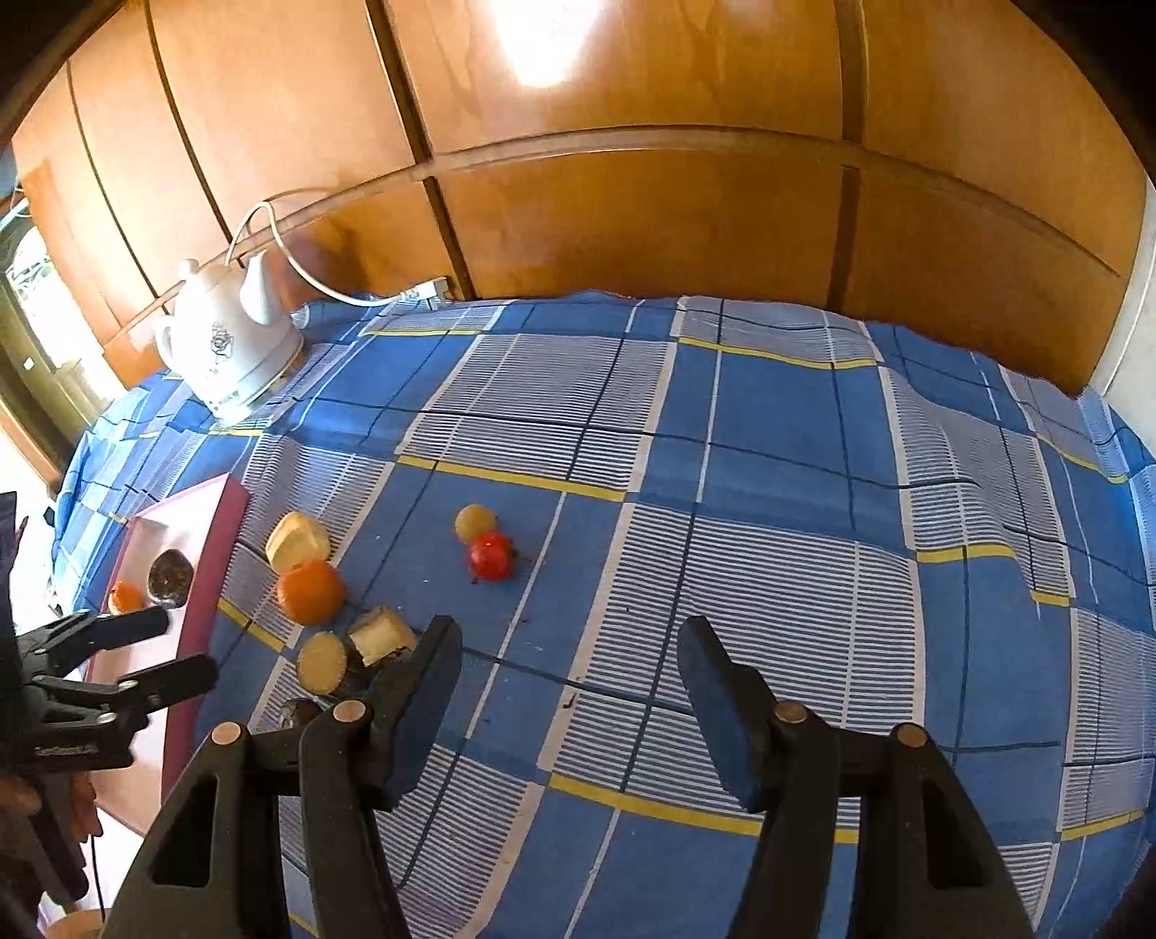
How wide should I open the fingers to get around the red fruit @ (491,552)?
25 mm
